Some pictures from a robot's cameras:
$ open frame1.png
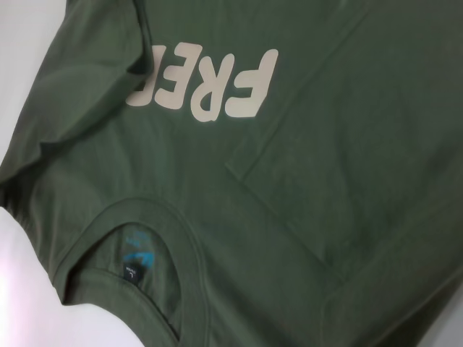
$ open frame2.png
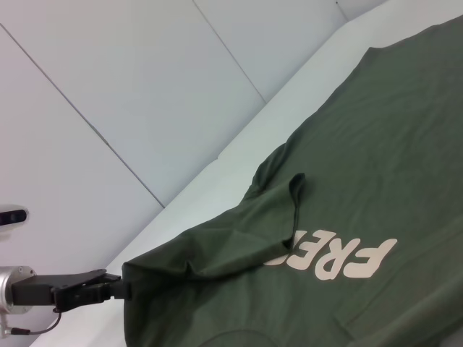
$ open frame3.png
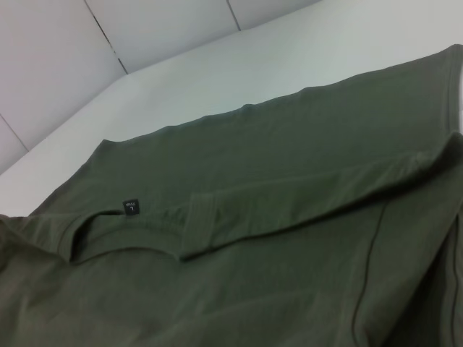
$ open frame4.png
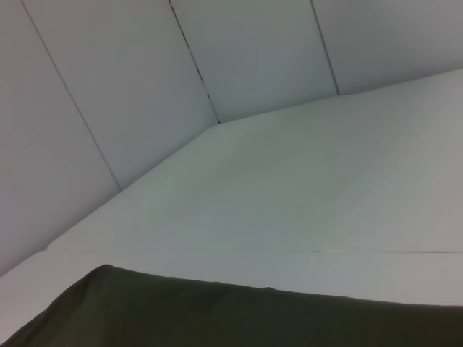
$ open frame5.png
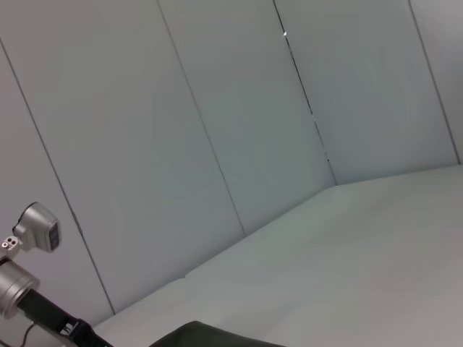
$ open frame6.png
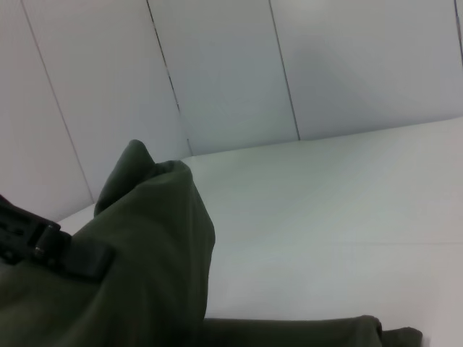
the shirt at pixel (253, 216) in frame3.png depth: 0.35 m
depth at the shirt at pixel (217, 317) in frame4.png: 0.42 m
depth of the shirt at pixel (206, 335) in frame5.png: 0.59 m
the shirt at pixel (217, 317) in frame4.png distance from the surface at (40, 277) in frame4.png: 0.42 m
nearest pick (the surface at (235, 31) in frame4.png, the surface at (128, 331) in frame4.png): the surface at (128, 331) in frame4.png
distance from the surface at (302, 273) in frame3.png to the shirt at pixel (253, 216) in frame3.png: 0.09 m
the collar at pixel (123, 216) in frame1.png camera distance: 0.35 m
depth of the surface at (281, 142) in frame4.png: 0.86 m
